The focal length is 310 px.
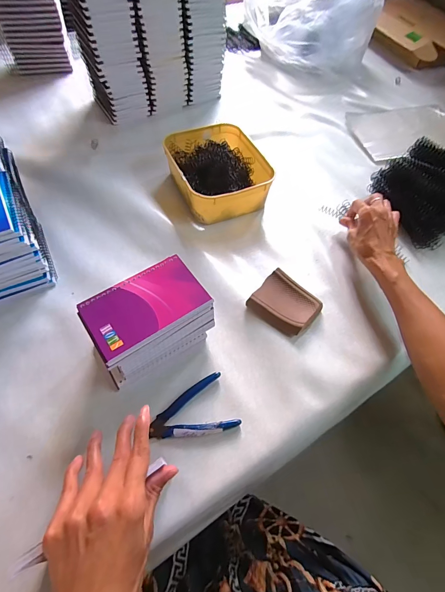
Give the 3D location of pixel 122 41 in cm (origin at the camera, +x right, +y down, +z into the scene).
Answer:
(-19.7, -50.2, 60.5)

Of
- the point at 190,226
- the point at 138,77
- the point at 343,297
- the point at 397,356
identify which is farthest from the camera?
the point at 138,77

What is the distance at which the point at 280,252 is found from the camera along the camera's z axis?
0.529 meters

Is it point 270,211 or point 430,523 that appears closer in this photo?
point 270,211

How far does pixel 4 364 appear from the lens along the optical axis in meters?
0.407

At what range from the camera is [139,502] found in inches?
9.57

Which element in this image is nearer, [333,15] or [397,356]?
[397,356]

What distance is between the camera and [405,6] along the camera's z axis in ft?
3.199

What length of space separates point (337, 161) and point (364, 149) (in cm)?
7.2

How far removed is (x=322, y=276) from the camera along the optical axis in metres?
0.503

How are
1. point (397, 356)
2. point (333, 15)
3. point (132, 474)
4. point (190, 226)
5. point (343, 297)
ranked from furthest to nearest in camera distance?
point (333, 15) > point (190, 226) > point (343, 297) > point (397, 356) > point (132, 474)

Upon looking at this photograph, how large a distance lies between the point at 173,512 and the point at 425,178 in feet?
2.079

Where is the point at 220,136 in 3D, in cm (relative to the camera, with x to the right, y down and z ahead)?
(-0.3, -31.8, 61.2)

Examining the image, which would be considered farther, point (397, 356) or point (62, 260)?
point (62, 260)

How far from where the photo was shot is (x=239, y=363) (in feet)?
1.365

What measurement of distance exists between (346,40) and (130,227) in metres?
0.786

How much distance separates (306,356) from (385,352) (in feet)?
0.395

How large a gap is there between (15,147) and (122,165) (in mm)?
224

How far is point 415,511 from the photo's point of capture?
1081mm

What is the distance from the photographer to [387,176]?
0.572 metres

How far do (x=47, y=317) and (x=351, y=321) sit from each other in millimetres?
446

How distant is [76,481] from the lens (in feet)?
0.911

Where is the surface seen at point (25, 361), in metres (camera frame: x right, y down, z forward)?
(-0.262, 0.087, 0.407)
